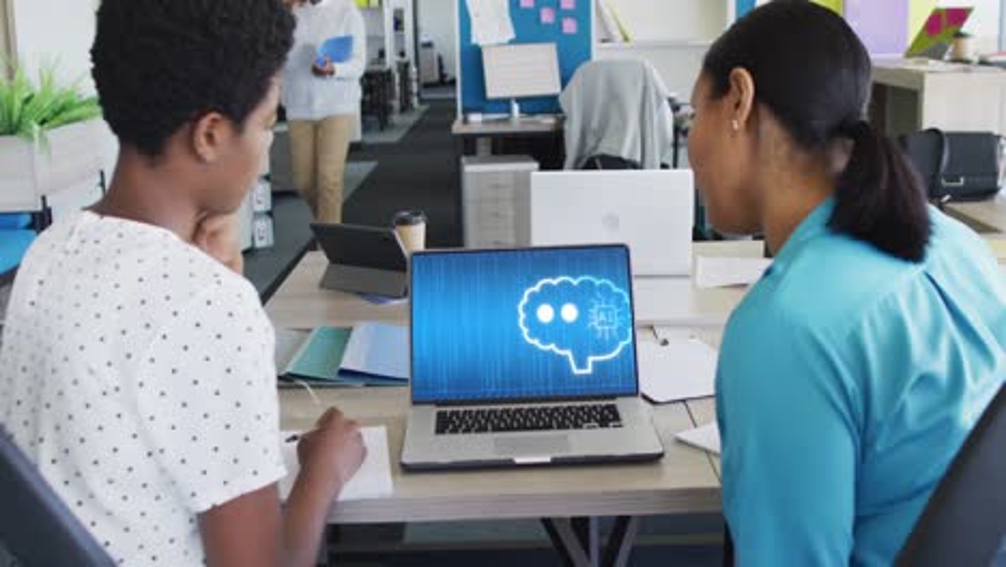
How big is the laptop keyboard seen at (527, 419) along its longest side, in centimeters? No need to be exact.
My estimate is 27 centimeters.
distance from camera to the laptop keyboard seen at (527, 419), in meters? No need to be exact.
The camera is 2.61 meters from the laptop keyboard seen at (527, 419).
